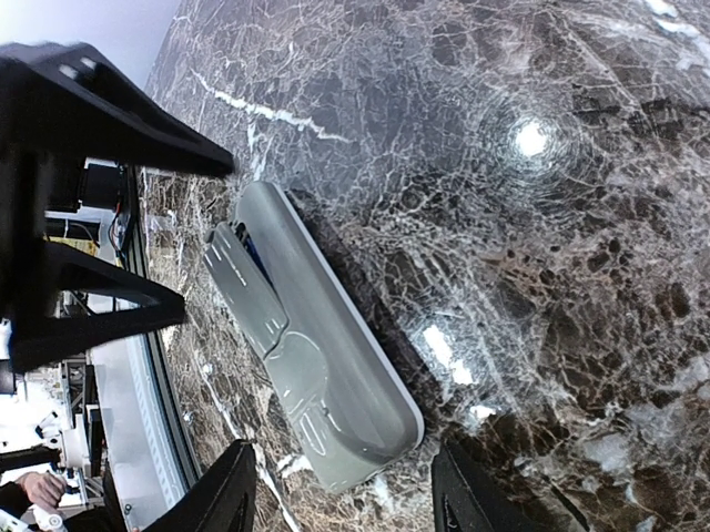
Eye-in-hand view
farther from viewpoint pixel (178, 283) vs pixel (54, 400): pixel (54, 400)
closer to camera (pixel (480, 98) vs pixel (85, 112)): pixel (85, 112)
measured distance pixel (480, 98) to pixel (554, 500): 0.12 metres
pixel (350, 513) distance from viewpoint: 0.13 metres
